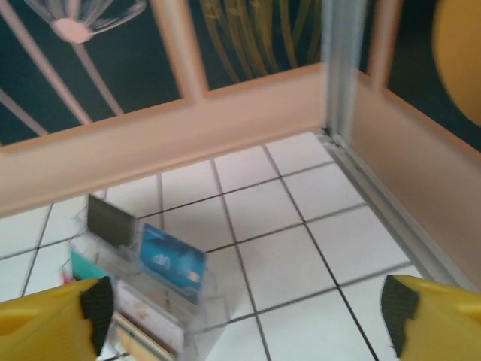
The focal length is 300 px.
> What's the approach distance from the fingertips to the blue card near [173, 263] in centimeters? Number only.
15.8
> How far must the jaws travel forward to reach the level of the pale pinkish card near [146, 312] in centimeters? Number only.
13.0
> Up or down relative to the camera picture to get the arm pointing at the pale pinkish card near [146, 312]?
down
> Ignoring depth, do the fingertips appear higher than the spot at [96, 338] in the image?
yes
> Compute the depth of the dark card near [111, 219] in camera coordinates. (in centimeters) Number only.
33.0
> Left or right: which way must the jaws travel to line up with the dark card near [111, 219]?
left
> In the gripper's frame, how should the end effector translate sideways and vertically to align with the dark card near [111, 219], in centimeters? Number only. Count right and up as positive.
(-14.7, -11.1)
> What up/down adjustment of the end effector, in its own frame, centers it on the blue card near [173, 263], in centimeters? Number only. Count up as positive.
-12.8
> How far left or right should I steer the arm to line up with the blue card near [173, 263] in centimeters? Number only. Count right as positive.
-6.9
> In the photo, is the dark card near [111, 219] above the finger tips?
yes
